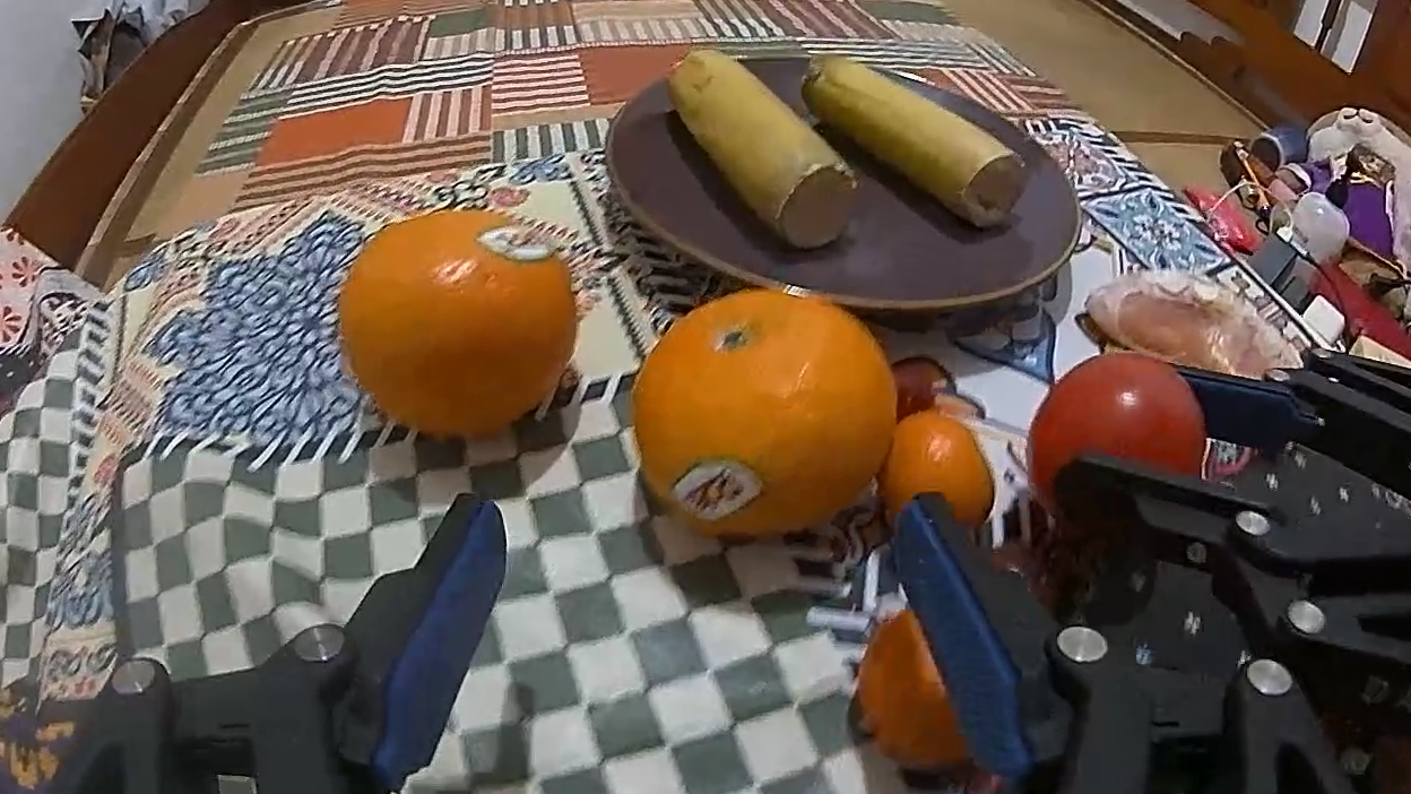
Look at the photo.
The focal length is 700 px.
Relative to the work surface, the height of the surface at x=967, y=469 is 1.1in.
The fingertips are 1.7in off the work surface.
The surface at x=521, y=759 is 0.0in above the work surface.
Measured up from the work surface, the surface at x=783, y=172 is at 1.5in.
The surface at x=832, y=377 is 1.9in above the work surface.
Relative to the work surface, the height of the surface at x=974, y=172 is 1.6in.
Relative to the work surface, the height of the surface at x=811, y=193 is 1.3in.
